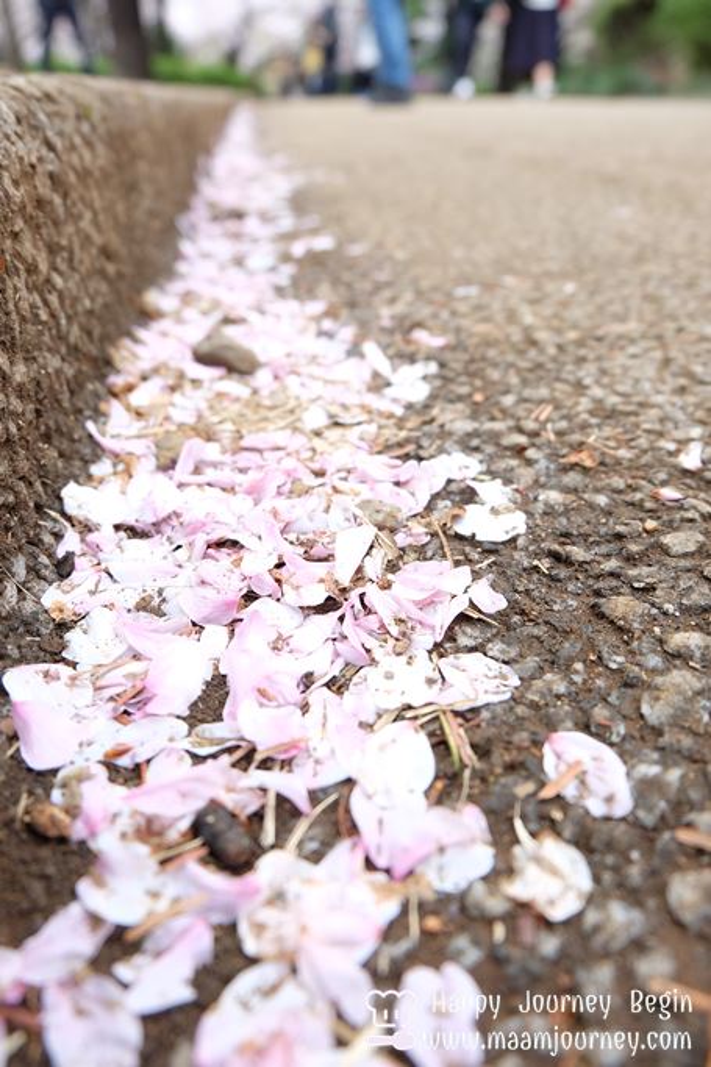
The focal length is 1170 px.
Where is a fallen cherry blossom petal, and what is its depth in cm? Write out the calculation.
Location: (166, 966)
Endpoints: (128, 1008), (207, 922)
Size in the image = √((207 − 128)² + (1008 − 922)²) = 117 px
True size ≈ 1.4 cm
Distance = focal length × true size / size in the image = 1170 × 1.4 / 117 = 14.0 cm
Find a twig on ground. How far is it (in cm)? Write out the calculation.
Location: (163, 917)
Endpoints: (124, 939), (205, 894)
Size in the image = √((205 − 124)² + (939 − 894)²) = 93 px
True size ≈ 1.2 cm
Distance = focal length × true size / size in the image = 1170 × 1.2 / 93 = 15.1 cm
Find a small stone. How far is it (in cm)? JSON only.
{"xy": [225, 838], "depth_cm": 15.7}
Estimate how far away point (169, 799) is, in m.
0.16
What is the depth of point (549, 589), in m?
0.20
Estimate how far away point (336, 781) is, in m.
0.17
